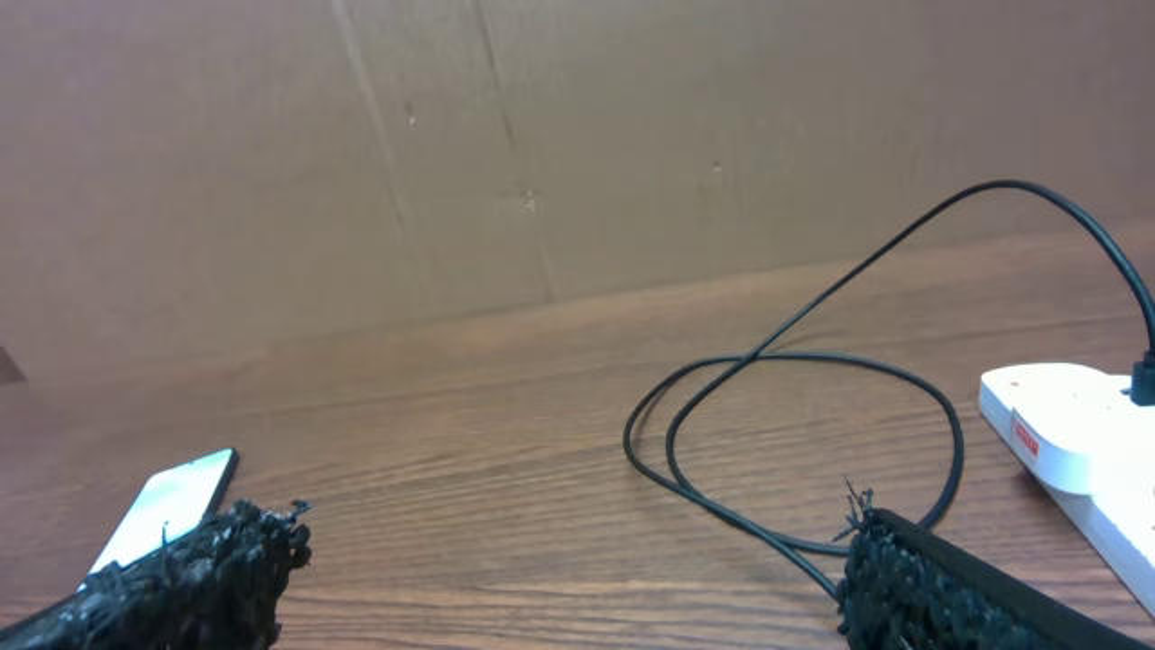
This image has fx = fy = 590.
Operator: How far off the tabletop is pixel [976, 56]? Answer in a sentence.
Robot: It's 16.3 cm up.
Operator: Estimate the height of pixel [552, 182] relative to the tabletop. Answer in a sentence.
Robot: It's 12.8 cm up.
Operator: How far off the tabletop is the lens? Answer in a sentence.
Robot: The camera is at 25.9 cm.
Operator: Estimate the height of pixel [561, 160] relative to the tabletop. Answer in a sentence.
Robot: It's 14.8 cm up.
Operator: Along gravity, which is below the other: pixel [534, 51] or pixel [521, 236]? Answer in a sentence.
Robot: Pixel [521, 236] is lower.
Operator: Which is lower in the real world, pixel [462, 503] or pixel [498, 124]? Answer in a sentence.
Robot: It's pixel [462, 503].
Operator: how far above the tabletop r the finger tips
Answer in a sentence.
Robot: I'd estimate 18.7 cm.
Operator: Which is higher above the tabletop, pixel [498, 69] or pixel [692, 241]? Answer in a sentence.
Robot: It's pixel [498, 69].
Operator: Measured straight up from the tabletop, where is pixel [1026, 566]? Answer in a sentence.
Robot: It's 0.0 cm up.
